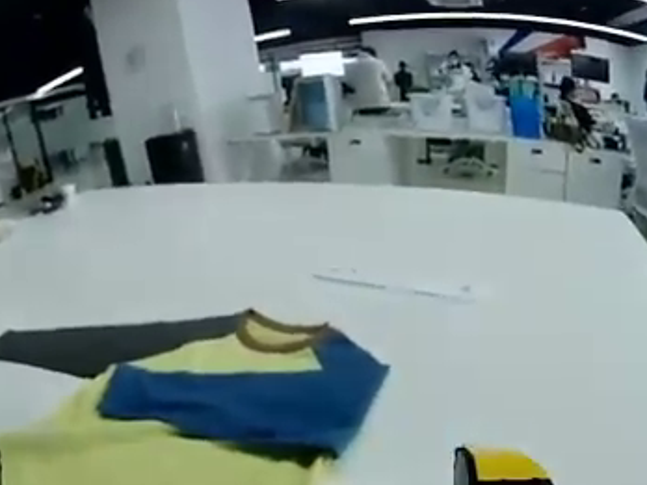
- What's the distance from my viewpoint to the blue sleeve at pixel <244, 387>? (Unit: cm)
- 42.2 cm
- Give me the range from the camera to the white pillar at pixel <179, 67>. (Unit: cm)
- 273.7 cm
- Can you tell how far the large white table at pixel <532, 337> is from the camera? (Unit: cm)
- 47.8 cm
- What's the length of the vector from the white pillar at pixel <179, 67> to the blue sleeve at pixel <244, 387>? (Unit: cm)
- 295.9 cm
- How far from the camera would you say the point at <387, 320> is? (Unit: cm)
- 54.9 cm
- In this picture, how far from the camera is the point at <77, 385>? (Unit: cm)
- 42.7 cm
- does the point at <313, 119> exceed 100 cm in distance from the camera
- yes
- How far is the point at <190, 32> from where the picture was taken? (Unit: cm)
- 266.4 cm
